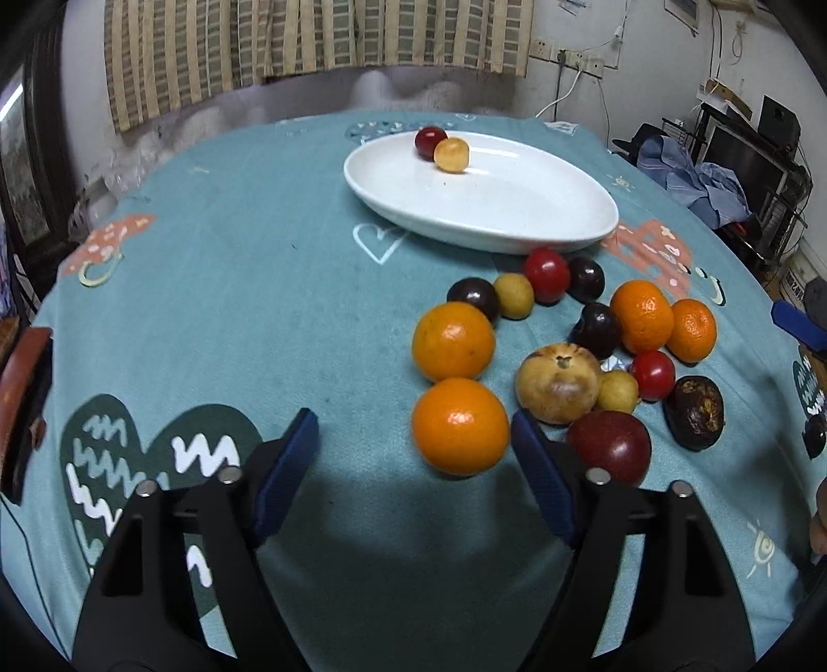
The teal cloth near (265,295) lands on which side, right or left, if the image is flipped top-to-bottom?
Options: right | left
left
Which thirds line could the teal cloth near (265,295) reach without crossing the centre of the frame: left or right?
Options: right | left
left
